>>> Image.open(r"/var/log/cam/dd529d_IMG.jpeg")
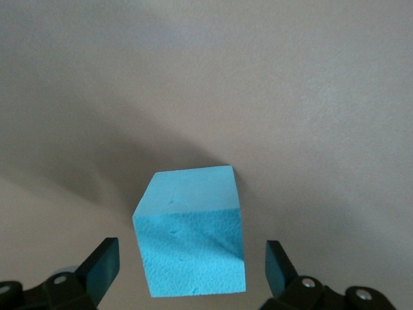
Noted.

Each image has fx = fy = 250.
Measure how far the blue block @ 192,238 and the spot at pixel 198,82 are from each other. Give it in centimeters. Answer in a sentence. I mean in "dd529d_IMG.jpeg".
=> The Euclidean distance from the blue block @ 192,238 to the spot at pixel 198,82 measures 9.9 cm.
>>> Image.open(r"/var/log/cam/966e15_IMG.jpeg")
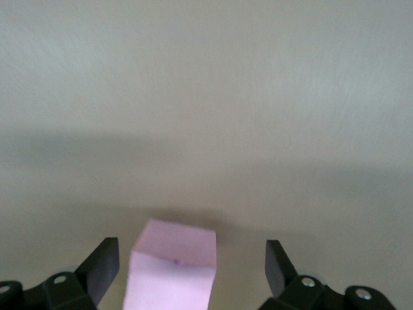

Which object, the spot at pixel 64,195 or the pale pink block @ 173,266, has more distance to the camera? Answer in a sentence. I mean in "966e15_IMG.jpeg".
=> Of the spot at pixel 64,195 and the pale pink block @ 173,266, the one farther from the camera is the spot at pixel 64,195.
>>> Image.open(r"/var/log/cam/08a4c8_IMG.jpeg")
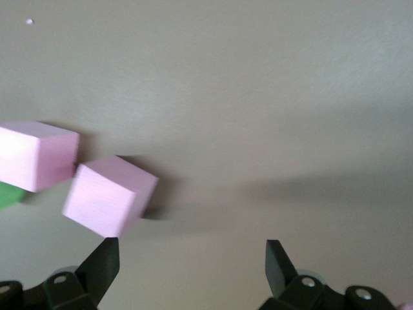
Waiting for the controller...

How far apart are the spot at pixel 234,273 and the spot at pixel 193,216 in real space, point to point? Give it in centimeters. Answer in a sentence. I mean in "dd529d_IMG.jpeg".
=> A string stretched from the spot at pixel 234,273 to the spot at pixel 193,216 would measure 4.5 cm.
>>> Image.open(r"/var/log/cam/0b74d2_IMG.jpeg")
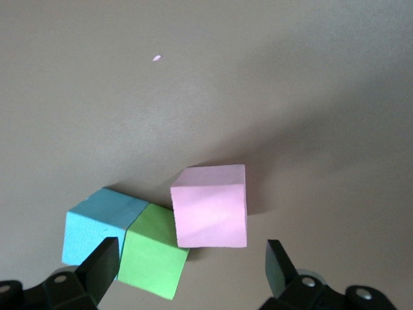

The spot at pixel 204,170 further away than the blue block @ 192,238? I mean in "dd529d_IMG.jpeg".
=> yes
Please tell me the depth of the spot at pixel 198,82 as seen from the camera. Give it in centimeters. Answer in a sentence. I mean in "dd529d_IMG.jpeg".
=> The spot at pixel 198,82 has a depth from the camera of 16.7 cm.
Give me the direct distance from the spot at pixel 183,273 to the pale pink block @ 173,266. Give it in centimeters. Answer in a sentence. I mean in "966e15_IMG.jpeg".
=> The straight-line distance between the spot at pixel 183,273 and the pale pink block @ 173,266 is 0.9 cm.
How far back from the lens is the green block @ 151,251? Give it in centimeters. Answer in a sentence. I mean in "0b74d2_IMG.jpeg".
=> The distance from the camera to the green block @ 151,251 is 23.4 cm.
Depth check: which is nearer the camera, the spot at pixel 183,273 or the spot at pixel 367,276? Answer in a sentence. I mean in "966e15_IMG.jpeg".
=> Of the spot at pixel 367,276 and the spot at pixel 183,273, the one nearer the lens is the spot at pixel 183,273.
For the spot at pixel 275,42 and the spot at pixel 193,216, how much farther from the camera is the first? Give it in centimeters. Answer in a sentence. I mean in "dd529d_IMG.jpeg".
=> How much farther the spot at pixel 275,42 is than the spot at pixel 193,216 from the camera: 2.5 cm.
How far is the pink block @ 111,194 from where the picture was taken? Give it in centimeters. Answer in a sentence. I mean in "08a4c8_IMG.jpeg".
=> Relative to the camera, the pink block @ 111,194 sits at a depth of 24.3 cm.
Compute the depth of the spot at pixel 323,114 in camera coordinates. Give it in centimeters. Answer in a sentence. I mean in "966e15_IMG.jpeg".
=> The distance between the lens and the spot at pixel 323,114 is 21.0 cm.
